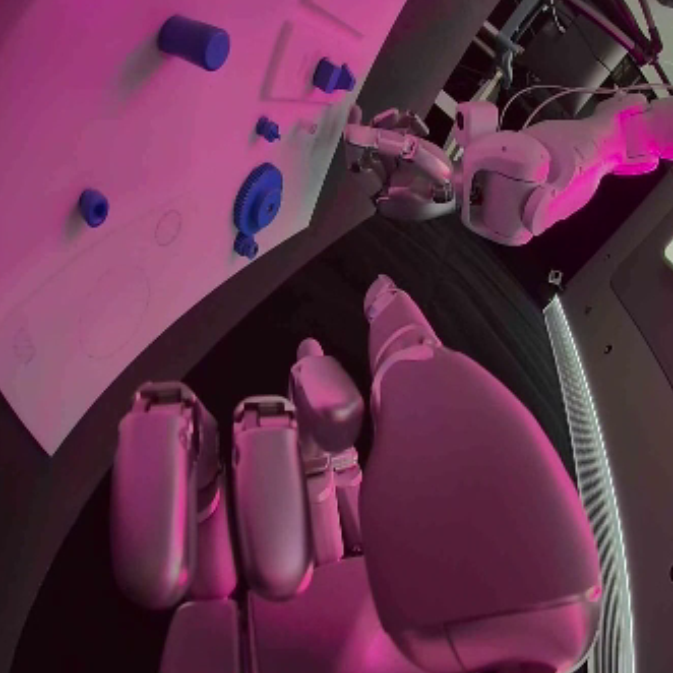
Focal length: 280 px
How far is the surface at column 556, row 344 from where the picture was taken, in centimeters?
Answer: 217.9 centimeters, roughly.
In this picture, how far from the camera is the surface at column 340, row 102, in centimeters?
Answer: 28.8 centimeters from the camera.
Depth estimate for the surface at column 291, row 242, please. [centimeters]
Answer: Around 42.9 centimeters.
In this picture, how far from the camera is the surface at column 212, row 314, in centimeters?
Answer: Its depth is about 31.9 centimeters.
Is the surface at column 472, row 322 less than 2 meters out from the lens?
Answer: Yes.
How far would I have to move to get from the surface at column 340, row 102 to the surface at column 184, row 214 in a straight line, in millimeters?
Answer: Just about 206 millimeters.
